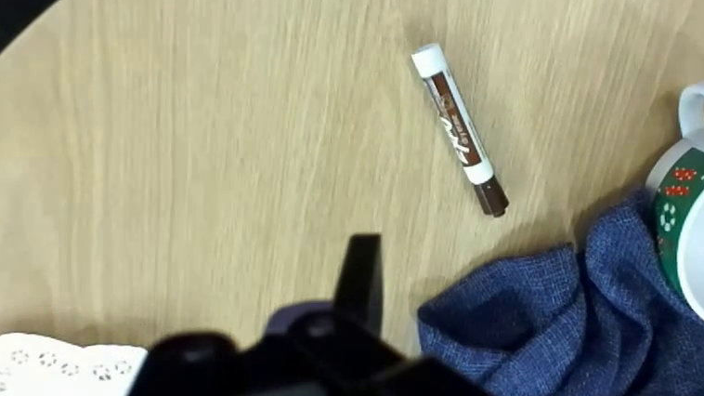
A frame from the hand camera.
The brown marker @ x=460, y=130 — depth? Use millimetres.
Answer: 411 mm
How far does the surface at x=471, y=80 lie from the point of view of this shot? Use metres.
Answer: 0.417 m
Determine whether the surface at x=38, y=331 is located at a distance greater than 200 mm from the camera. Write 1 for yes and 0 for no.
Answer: 1
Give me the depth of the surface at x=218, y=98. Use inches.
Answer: 16.5 in
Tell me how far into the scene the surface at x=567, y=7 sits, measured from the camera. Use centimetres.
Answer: 40.1 cm
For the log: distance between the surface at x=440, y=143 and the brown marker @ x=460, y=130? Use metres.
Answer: 0.022 m
